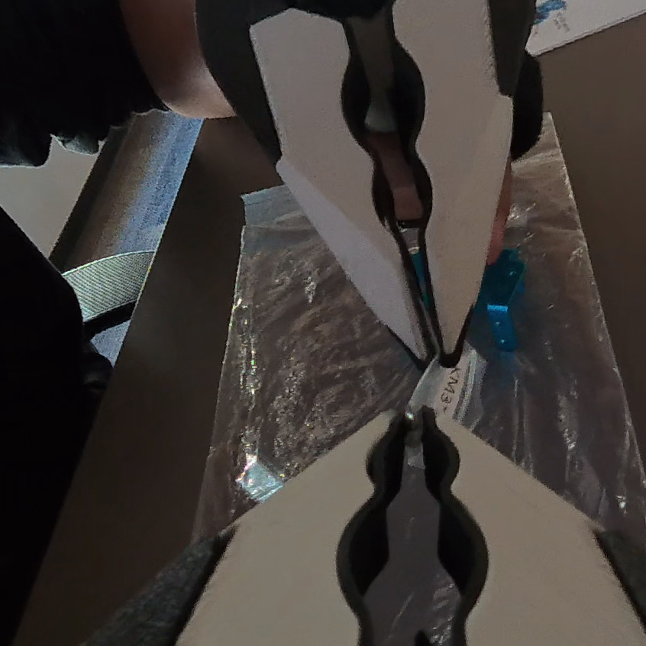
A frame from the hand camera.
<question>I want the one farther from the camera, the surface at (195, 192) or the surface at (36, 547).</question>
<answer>the surface at (195, 192)</answer>
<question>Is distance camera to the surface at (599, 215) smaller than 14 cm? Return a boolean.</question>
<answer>false</answer>
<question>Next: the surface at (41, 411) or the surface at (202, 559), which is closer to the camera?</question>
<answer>the surface at (202, 559)</answer>
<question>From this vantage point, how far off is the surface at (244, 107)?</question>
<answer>approx. 18 cm</answer>
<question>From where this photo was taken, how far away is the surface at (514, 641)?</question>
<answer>approx. 7 cm</answer>
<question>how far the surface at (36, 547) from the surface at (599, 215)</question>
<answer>approx. 36 cm</answer>
